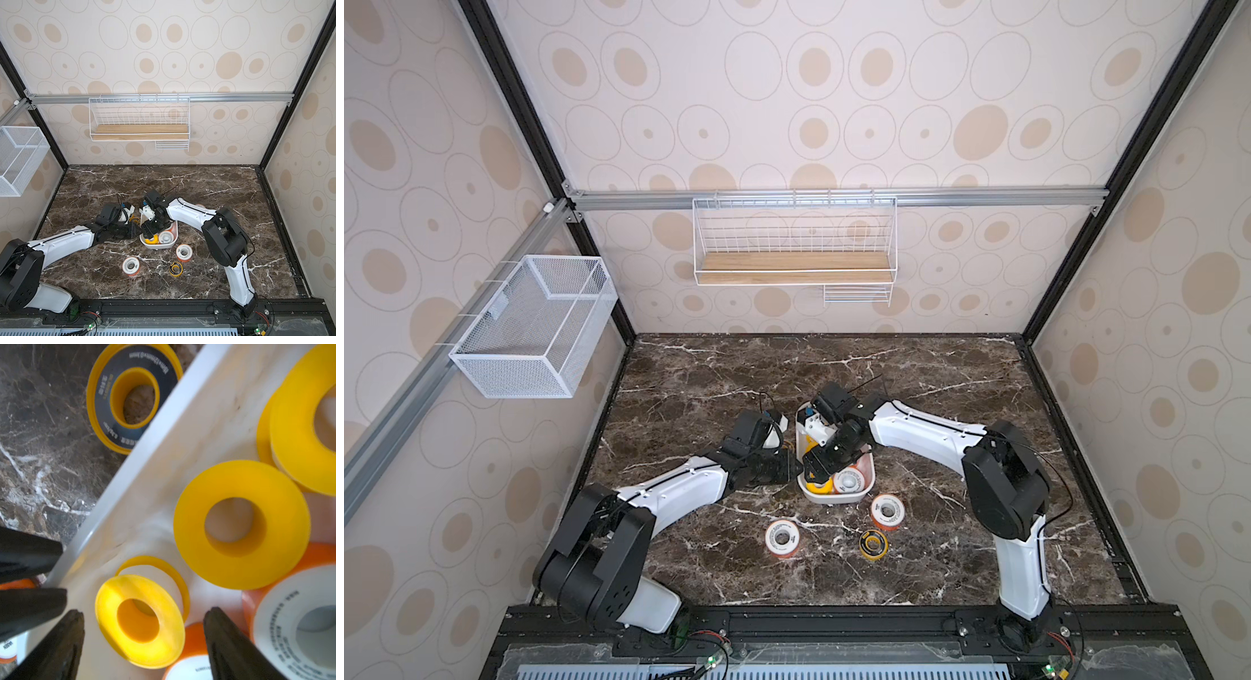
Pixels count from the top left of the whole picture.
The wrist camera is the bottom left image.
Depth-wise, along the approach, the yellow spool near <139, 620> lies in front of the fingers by 1.7 centimetres.
